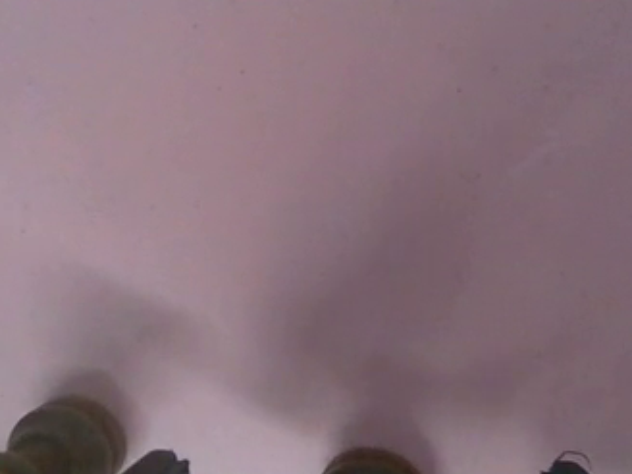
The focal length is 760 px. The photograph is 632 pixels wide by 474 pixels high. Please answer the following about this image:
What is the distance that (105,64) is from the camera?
11.0cm

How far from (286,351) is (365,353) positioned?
0.038ft

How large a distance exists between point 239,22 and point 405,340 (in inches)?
1.97

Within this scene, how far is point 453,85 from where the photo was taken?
100 mm

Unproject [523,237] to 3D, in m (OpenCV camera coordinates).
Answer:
(0.028, 0.000, 0.100)

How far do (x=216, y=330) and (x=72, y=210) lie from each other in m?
0.028

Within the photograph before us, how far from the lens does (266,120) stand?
0.106m

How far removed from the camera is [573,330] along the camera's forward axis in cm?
10.0

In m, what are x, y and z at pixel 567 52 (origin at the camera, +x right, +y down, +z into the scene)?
(0.033, -0.024, 0.096)

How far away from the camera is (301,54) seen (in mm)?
104

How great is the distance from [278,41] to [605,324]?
0.059 m

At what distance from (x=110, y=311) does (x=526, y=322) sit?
61mm

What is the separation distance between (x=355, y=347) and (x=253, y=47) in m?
0.044

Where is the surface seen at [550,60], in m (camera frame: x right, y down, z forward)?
(0.031, -0.023, 0.097)

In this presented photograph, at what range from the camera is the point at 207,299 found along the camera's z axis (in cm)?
11.1

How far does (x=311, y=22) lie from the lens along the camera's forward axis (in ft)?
0.338

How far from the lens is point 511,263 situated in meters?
0.101

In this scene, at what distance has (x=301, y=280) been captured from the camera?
0.108 m
